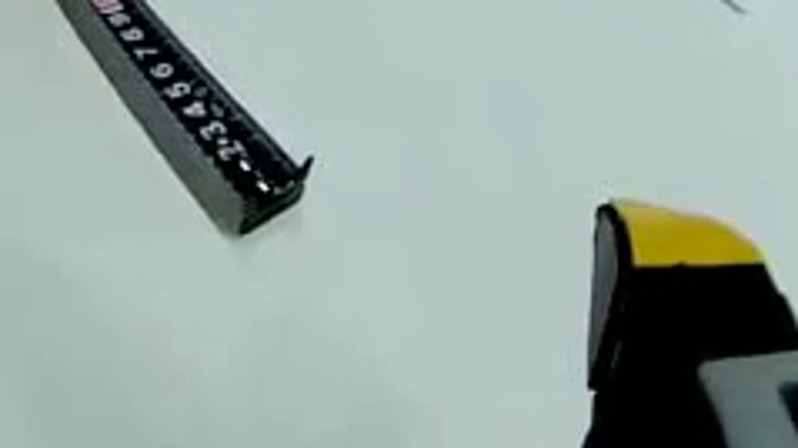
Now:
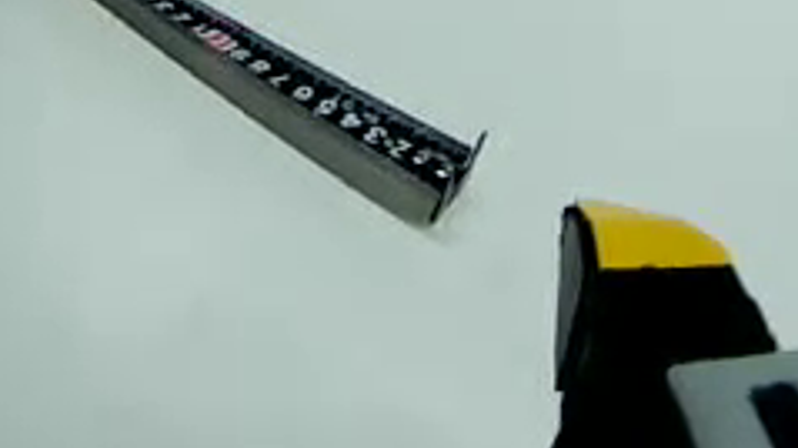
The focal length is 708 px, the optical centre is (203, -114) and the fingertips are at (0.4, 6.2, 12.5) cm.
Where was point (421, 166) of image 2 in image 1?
[243, 174]
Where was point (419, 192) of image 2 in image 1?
[232, 201]
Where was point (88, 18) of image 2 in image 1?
out of view
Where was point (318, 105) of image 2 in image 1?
[170, 86]
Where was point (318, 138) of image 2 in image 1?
[162, 122]
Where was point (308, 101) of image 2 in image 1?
[162, 81]
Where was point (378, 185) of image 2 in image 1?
[203, 184]
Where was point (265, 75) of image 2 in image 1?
[133, 45]
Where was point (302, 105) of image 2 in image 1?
[154, 83]
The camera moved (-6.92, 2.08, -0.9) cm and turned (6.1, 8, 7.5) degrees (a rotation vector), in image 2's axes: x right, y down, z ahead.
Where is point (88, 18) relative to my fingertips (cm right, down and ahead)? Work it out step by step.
Same point in image 1: out of view, so can't triangulate
Depth by eye: about 28.4 cm
Right of the camera = (x - centre x) * depth / focal length = (88 - 203) * 28.4 / 708 = -4.6 cm
Down from the camera = (y - centre y) * depth / focal length = (18 - (-114)) * 28.4 / 708 = 5.3 cm
From the fingertips = (right, down, depth) - fingertips = (-4.6, 5.3, 28.4) - (0.4, 6.2, 12.5) = (-5.0, -0.9, 15.9) cm
Between the fingers? no
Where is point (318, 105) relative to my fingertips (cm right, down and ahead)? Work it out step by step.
Same point in image 1: (170, 86)
Lens distortion: small
Corrected for the turn = (170, 86) rotated by (-6.1, -8, -7.5) degrees = (100, 183)
Shift in x = 100 - 318 = -218 px
Pixels from centre = 100 - 203 = -103 px
Depth = (focal length * move right - pixels from centre * move ahead) / shift = (708 * (-6.92) - (-103) * (-0.9)) / (-218) = (-4899.36 - 92.7) / (-218) = -4992.06 / (-218) = 22.9 cm
Right of the camera: about 3.9 cm
Down from the camera: about 7.4 cm
From the fingertips = (right, down, depth) - fingertips = (3.9, 7.4, 22.9) - (0.4, 6.2, 12.5) = (3.5, 1.2, 10.4) cm
Between the fingers? no
